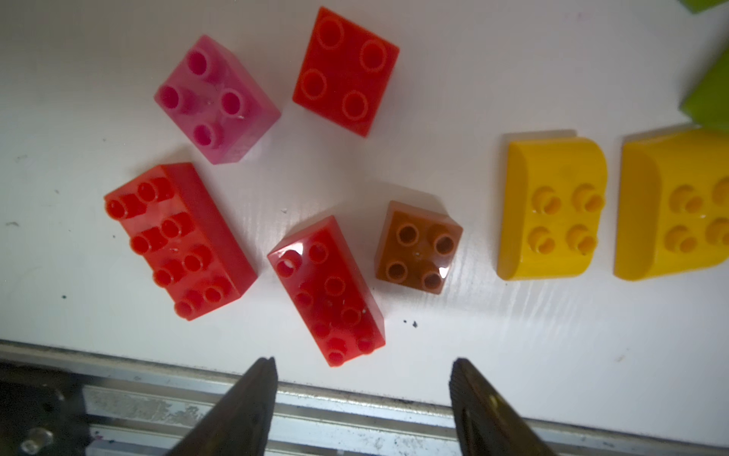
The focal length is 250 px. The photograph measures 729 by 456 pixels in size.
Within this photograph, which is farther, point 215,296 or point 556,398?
point 556,398

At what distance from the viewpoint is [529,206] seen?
10.5 centimetres

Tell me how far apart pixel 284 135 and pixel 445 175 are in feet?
0.25

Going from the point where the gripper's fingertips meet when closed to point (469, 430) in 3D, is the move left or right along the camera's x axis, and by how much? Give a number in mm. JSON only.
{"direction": "right", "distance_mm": 33}

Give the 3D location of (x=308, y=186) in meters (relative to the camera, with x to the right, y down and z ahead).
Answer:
(-0.027, -0.019, 0.123)

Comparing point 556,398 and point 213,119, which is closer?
point 213,119

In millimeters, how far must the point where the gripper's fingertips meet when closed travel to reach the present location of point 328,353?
27

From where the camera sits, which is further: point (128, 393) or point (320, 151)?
point (128, 393)

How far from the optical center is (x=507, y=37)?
10.5cm

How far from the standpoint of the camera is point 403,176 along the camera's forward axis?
0.396ft

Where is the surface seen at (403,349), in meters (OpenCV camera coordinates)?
(0.023, 0.066, 0.148)

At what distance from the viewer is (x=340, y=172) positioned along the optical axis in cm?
12.1

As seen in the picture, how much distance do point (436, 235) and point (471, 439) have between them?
0.07m

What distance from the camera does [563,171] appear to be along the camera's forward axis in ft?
0.33

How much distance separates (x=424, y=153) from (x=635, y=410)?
0.654ft

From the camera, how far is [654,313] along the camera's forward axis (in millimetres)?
138

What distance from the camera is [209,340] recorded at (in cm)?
14.9

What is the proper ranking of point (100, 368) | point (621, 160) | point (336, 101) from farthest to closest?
point (100, 368) > point (621, 160) > point (336, 101)

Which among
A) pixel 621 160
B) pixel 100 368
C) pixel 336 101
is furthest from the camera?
pixel 100 368

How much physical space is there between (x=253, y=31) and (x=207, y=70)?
0.101 feet

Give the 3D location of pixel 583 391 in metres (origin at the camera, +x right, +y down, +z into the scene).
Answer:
(0.133, 0.092, 0.153)

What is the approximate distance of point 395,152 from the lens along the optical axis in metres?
0.12

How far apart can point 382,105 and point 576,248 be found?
9.9cm

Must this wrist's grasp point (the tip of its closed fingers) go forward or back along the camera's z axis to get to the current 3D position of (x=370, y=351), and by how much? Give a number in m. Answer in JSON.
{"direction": "forward", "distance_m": 0.024}

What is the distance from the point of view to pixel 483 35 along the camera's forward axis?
0.10 metres

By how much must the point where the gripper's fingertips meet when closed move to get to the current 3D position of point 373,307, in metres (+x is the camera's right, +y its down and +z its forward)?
(0.005, -0.014, 0.029)

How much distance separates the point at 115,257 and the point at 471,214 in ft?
0.61
